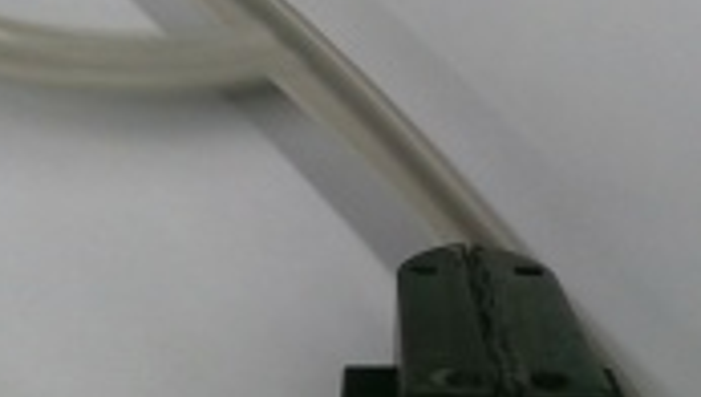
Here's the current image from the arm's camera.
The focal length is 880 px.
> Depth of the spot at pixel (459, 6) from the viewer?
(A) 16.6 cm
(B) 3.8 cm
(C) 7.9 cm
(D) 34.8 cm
A
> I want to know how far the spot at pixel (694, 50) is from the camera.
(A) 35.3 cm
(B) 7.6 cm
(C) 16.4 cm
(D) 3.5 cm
C
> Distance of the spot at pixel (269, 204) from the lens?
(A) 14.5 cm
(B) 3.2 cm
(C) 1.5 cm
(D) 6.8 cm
A
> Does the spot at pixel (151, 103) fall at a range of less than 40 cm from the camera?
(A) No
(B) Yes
B
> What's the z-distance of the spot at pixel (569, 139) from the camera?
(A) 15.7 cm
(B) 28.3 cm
A
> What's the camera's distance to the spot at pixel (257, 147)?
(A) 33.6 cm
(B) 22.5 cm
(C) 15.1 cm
C
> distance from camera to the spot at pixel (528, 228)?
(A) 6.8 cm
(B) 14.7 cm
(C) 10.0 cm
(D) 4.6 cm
B
